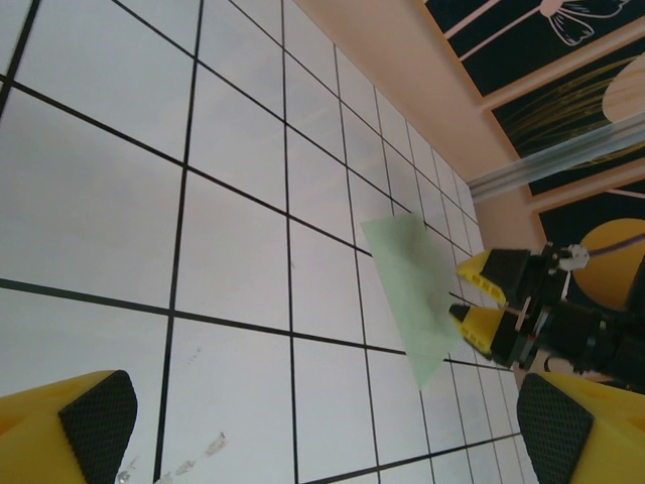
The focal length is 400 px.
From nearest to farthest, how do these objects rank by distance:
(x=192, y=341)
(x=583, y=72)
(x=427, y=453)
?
(x=192, y=341)
(x=427, y=453)
(x=583, y=72)

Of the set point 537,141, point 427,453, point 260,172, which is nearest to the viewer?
point 260,172

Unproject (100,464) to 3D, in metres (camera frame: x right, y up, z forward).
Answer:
(-0.046, -0.045, 0.081)

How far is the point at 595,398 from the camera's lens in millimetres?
75

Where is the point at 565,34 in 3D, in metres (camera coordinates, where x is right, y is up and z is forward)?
(0.366, 0.313, 0.589)

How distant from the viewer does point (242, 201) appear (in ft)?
0.98

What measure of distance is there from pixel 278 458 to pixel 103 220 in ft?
0.58

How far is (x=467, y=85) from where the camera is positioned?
66.7 cm

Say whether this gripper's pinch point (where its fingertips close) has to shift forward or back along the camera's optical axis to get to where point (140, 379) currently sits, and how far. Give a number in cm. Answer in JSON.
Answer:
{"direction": "forward", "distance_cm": 10.6}

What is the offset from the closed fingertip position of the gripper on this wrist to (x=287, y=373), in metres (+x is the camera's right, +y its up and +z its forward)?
(-0.025, -0.057, 0.188)

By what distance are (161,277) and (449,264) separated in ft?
1.62

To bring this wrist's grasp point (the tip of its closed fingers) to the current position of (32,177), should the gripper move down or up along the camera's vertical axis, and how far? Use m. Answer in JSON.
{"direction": "up", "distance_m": 0.066}

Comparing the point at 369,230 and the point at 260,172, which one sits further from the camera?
the point at 369,230

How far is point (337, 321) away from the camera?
34.8cm

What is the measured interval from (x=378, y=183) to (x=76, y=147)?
36.0 centimetres

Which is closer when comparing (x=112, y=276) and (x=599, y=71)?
(x=112, y=276)

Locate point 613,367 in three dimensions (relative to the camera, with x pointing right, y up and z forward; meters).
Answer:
(0.262, -0.110, 0.353)

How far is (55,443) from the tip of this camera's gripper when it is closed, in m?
0.05

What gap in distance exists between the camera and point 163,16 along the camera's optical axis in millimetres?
293

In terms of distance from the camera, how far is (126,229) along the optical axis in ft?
0.72

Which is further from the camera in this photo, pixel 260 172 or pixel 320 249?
pixel 320 249

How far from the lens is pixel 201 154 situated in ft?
0.92

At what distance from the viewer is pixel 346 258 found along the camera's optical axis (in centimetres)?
38.9

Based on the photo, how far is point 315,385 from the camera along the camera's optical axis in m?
0.30

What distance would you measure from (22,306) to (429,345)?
16.34 inches

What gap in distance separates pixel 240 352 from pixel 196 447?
0.06 m

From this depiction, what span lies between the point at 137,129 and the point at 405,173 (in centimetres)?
42.4
